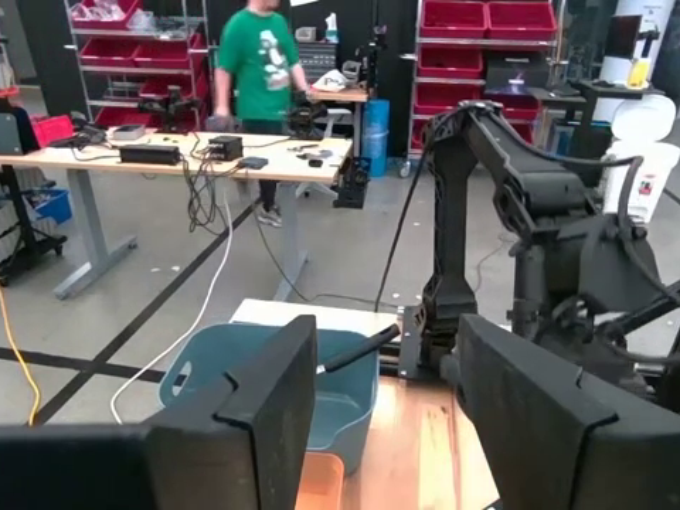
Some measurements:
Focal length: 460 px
**what depth is pixel <91, 315> at**
2.46 metres

**Check which of pixel <526, 278> and pixel <201, 230> is farther from the camera.**
pixel <201, 230>

**Give me the depth of pixel <118, 214>.**
3.67 metres

